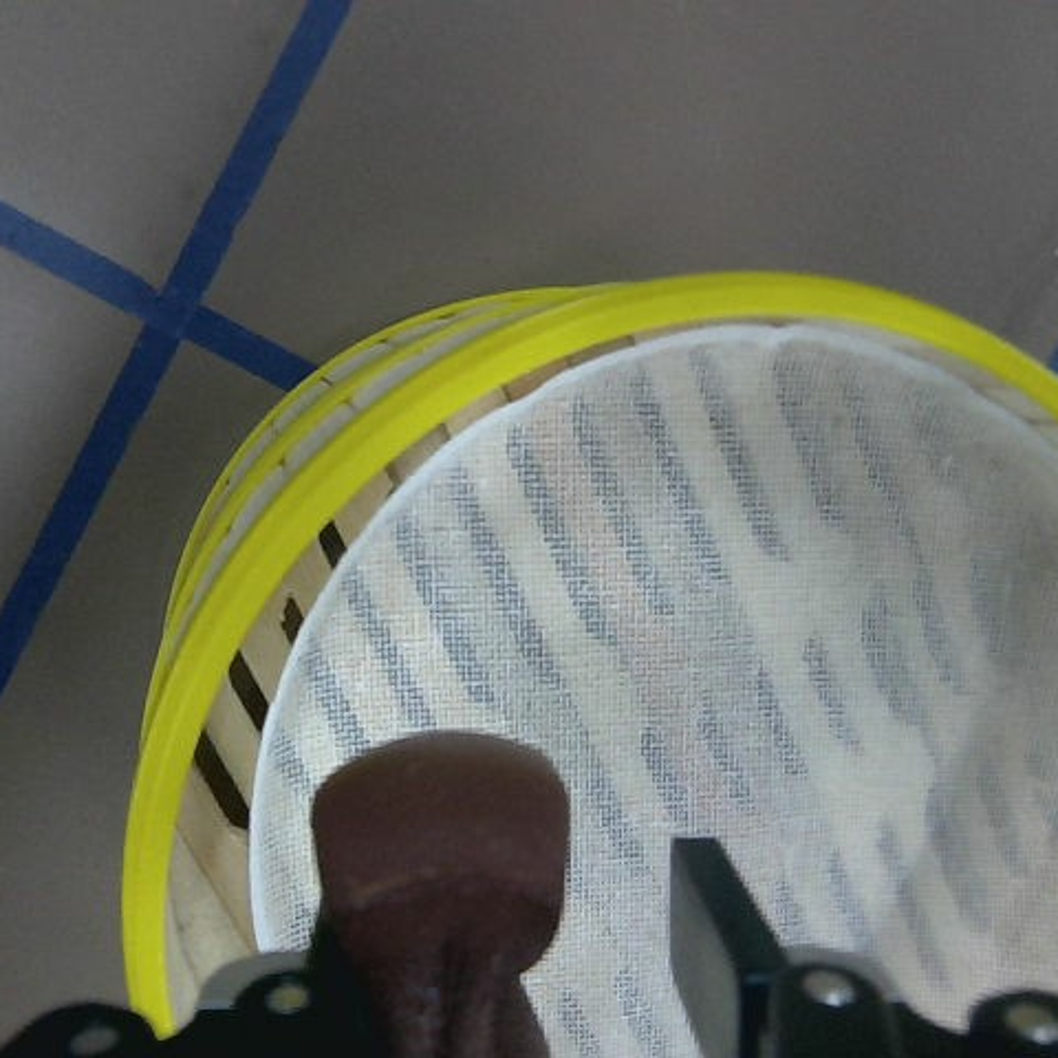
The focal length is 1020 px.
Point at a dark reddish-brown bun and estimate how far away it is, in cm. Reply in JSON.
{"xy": [441, 827], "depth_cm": 12.0}
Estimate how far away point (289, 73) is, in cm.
26.4
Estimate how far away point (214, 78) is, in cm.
26.1
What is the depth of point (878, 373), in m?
0.20
